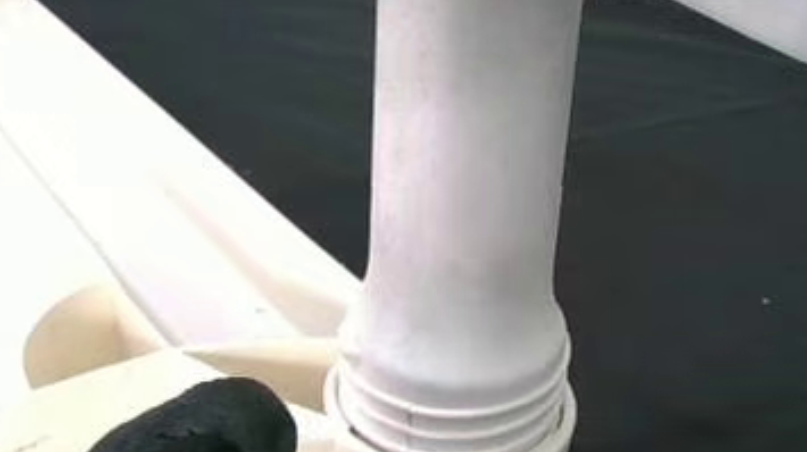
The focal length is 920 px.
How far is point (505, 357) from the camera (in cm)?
18.8
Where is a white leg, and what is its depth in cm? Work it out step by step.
Position in the image: (455, 341)
Edge pixels: (374, 182), (560, 191)
Apparent span = sqrt((560 - 374)^2 + (191 - 182)^2) = 186 px
Real span: about 3.6 cm
Distance = focal length * real span / apparent span = 920 * 3.6 / 186 = 17.8 cm
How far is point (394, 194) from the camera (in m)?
0.173
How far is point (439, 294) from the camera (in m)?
0.179
